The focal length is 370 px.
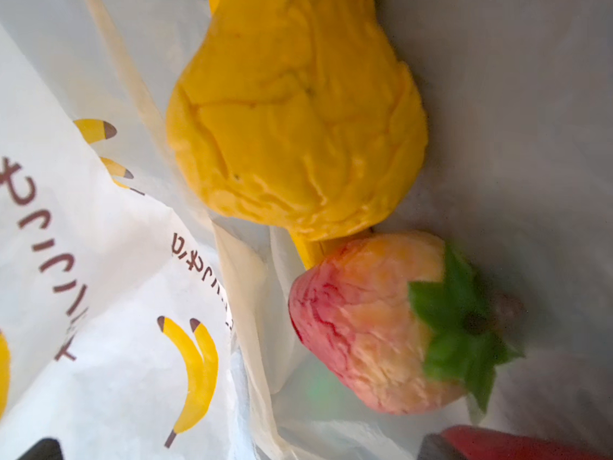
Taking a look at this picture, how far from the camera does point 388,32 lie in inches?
3.81

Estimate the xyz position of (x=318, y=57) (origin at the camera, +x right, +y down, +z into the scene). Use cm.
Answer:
(0.2, -3.5, 8.2)

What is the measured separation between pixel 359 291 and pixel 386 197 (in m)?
0.03

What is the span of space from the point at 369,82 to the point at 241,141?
1.18 inches

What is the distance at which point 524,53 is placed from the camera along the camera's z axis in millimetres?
73

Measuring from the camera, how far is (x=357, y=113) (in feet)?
0.28

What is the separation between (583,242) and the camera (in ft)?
0.26

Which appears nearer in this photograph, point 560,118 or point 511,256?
point 560,118

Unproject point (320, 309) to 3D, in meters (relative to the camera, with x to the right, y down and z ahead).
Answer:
(0.004, 0.023, 0.112)

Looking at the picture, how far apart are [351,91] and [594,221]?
0.163 feet

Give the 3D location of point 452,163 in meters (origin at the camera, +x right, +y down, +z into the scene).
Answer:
(0.034, -0.015, 0.099)

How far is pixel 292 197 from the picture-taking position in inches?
3.37

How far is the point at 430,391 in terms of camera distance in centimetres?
9.9

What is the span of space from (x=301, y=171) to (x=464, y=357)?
0.06 m

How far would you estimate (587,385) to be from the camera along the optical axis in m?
0.09

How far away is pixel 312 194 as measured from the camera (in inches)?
3.40

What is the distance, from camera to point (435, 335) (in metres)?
0.10

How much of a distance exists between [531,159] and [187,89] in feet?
0.24

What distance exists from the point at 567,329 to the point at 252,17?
94mm
